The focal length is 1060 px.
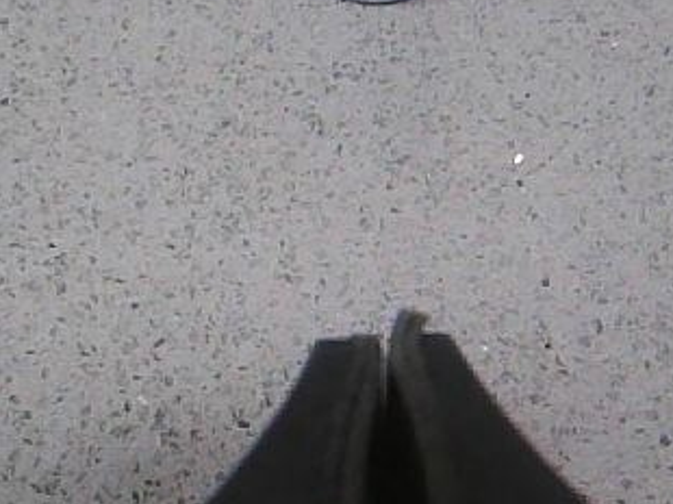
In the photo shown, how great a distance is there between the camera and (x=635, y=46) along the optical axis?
1.149ft

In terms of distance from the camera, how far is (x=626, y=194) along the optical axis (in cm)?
32.9

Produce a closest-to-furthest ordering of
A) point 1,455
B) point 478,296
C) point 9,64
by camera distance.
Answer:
point 1,455 < point 478,296 < point 9,64

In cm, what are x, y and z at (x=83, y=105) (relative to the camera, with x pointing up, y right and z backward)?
(4.6, -7.8, -33.1)

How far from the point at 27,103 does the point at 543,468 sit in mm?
273

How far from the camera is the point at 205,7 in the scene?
13.66 inches

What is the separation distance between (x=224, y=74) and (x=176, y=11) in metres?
0.03

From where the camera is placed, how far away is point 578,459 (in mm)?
297

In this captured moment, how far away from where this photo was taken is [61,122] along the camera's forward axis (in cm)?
32.9

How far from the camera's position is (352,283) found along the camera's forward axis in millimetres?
314

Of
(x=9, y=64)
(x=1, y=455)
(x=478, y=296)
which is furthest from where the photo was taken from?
(x=9, y=64)

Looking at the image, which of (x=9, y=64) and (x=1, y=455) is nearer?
(x=1, y=455)

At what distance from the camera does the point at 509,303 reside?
1.030 ft

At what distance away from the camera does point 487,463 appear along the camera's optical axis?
9.1 cm

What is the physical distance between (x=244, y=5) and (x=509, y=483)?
283mm

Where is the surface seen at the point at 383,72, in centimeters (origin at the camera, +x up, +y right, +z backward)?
(5.8, 1.5, -34.1)

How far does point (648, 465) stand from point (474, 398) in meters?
0.21

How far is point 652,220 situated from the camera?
0.33m

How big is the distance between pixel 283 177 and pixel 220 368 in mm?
62

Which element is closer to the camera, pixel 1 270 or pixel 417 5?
pixel 1 270

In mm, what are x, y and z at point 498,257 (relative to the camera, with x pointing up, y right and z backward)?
(-2, 49, -319)

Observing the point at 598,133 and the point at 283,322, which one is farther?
the point at 598,133

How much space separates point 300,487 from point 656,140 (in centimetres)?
27.7
